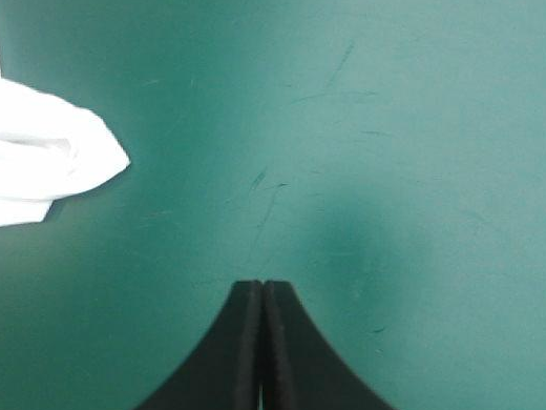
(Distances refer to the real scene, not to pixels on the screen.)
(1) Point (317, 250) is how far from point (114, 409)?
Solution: 5.8 inches.
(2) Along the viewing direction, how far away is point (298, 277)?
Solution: 11.2 inches.
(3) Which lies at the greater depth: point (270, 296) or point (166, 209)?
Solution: Point (166, 209).
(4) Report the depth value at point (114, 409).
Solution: 11.8 inches.
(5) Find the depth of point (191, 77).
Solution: 11.6 inches.
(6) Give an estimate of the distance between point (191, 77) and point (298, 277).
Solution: 5.0 inches.
